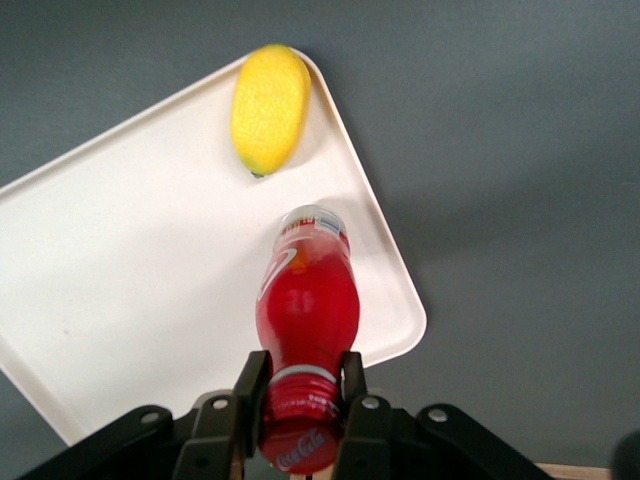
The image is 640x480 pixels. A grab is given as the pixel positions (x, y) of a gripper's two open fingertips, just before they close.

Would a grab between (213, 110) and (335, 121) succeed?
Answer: Yes

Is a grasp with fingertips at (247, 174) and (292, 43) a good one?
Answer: Yes

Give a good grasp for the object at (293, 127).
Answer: [[223, 107], [323, 122]]

